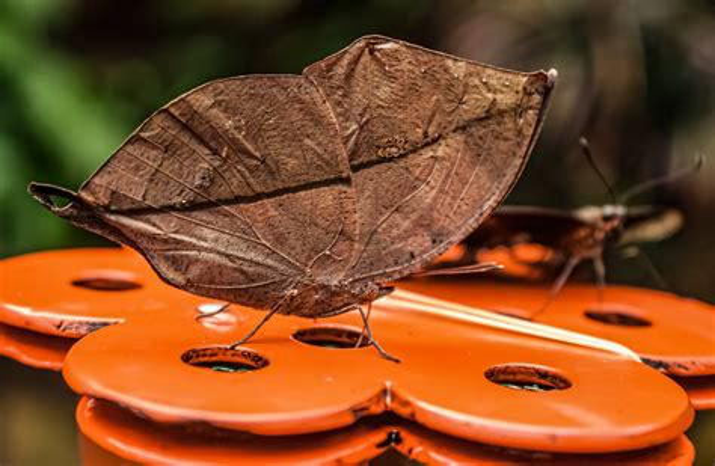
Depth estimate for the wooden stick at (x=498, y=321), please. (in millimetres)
264 millimetres
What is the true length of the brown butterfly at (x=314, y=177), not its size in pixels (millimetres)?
77 millimetres
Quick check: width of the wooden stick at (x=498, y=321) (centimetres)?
0.2 centimetres
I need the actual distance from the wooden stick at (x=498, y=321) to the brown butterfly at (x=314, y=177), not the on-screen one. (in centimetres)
4.8 centimetres
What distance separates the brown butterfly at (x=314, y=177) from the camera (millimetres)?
237 millimetres
